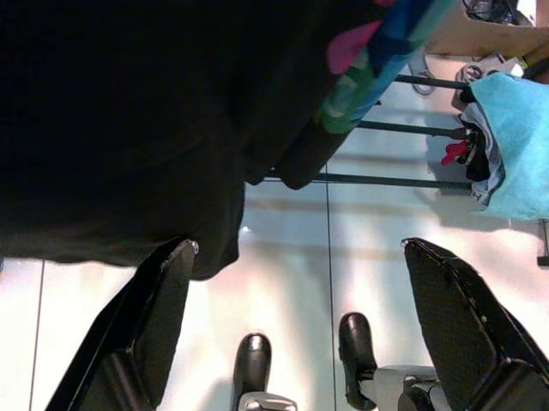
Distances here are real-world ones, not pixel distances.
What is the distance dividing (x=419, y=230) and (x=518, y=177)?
0.718ft

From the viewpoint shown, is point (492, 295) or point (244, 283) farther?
point (244, 283)

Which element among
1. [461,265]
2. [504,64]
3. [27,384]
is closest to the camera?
[461,265]

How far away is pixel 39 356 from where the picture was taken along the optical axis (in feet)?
1.986

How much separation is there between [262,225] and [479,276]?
638mm

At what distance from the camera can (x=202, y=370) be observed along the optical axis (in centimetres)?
64.2

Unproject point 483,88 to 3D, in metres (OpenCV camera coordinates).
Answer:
(0.405, -0.227, 0.679)

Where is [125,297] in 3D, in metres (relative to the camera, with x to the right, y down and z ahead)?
(-0.034, 0.021, 0.077)

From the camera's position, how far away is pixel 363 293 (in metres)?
0.728

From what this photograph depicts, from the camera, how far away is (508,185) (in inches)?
25.90

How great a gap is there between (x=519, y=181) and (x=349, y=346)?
0.451m

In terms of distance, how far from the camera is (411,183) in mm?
766

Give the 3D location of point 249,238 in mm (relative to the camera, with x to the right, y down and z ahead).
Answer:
(-57, 70, 705)

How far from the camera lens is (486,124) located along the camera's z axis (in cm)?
66.9

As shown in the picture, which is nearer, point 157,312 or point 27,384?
point 157,312

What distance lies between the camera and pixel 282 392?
659 millimetres

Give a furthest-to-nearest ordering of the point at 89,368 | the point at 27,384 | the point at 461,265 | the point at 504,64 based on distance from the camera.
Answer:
1. the point at 504,64
2. the point at 27,384
3. the point at 461,265
4. the point at 89,368

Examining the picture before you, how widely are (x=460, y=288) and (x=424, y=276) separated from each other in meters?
0.018

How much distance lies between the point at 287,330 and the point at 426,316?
627 millimetres

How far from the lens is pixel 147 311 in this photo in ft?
0.246

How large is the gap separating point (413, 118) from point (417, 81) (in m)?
0.083

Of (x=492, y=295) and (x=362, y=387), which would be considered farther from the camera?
(x=362, y=387)

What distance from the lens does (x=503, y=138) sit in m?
0.644
